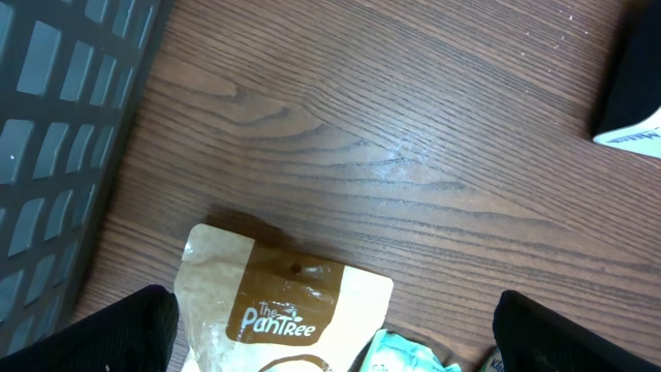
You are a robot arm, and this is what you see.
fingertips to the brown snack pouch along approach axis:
9.7 cm.
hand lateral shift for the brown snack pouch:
3.2 cm left.
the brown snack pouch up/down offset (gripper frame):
10.3 cm down.
